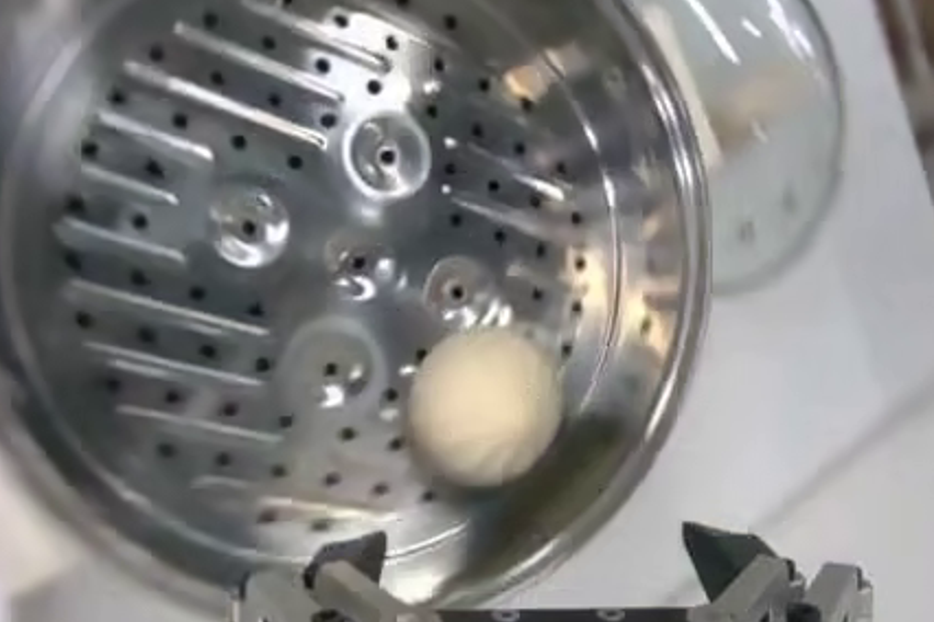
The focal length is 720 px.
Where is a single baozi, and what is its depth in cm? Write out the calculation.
Pixel: (485, 404)
Edges: (485, 329), (485, 485)
Size in pixels = 485 − 329 = 156 px
Actual size ≈ 7.3 cm
Depth = focal length × actual size ÷ size in pixels = 720 × 7.3 ÷ 156 = 33.7 cm
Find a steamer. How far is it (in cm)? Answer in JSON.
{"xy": [327, 290], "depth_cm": 33.2}
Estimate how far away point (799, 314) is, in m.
0.642
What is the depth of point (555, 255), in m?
0.370
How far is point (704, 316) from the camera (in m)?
0.331
